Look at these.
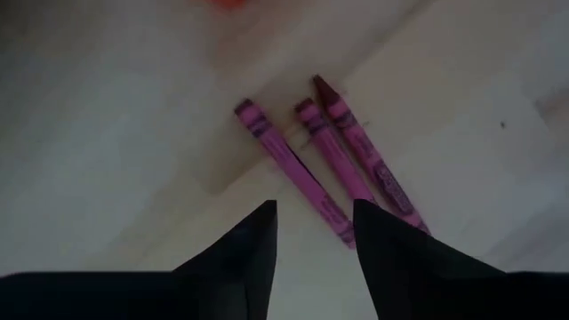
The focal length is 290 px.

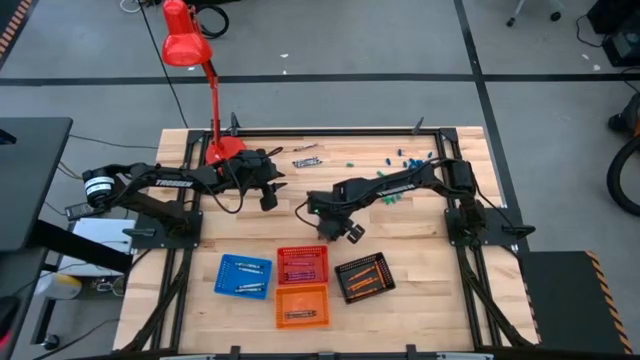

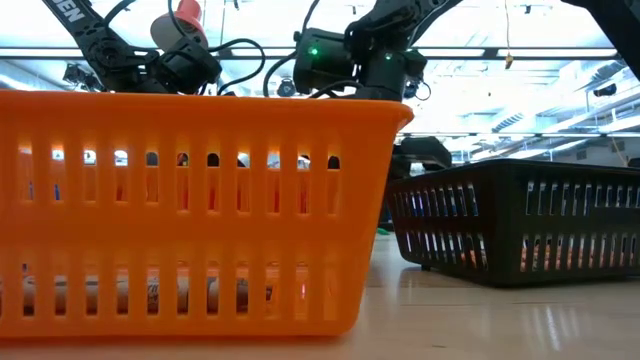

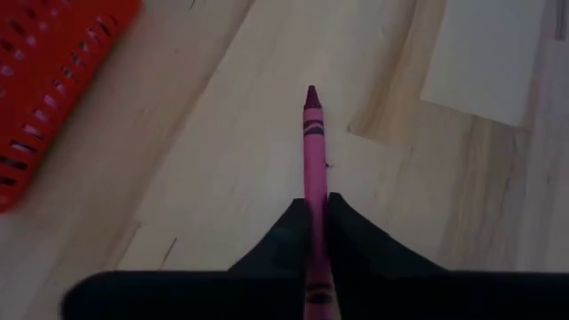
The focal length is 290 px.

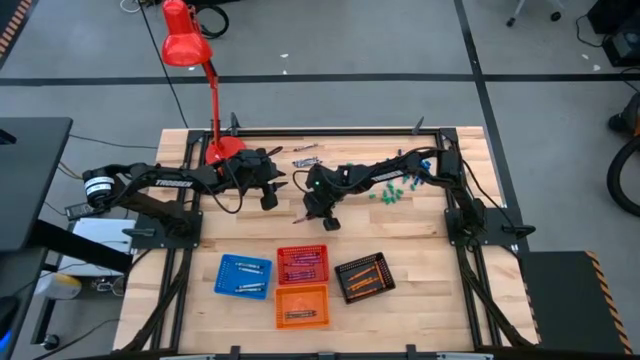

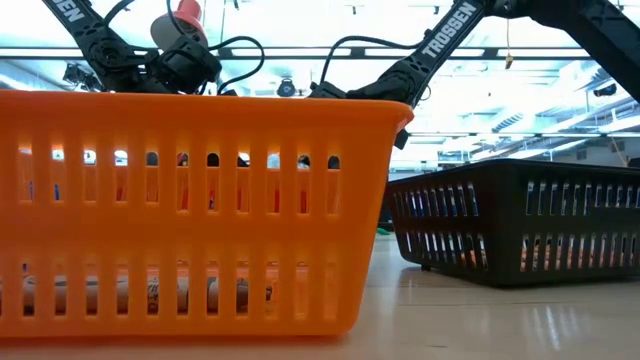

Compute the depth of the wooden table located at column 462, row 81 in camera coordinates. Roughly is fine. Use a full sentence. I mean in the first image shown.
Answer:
The wooden table located at column 462, row 81 lies at roughly 5 in from the camera.
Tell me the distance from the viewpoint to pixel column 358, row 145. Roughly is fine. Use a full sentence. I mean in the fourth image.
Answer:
The z-distance from the camera to pixel column 358, row 145 is 4 in.
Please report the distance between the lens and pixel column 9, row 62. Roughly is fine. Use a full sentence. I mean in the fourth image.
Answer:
The image puts pixel column 9, row 62 at a depth of 4 in.
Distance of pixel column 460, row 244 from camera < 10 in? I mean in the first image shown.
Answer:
yes
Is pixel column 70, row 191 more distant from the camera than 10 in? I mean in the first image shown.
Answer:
no
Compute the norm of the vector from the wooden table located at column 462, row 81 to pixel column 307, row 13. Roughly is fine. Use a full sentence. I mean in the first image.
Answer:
The wooden table located at column 462, row 81 and pixel column 307, row 13 are 3 in apart.
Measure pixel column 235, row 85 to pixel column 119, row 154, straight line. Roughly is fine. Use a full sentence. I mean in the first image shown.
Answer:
Pixel column 235, row 85 and pixel column 119, row 154 are 2 in apart.
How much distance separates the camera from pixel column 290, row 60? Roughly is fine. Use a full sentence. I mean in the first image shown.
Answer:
In camera coordinates, pixel column 290, row 60 has a depth of 5 in.
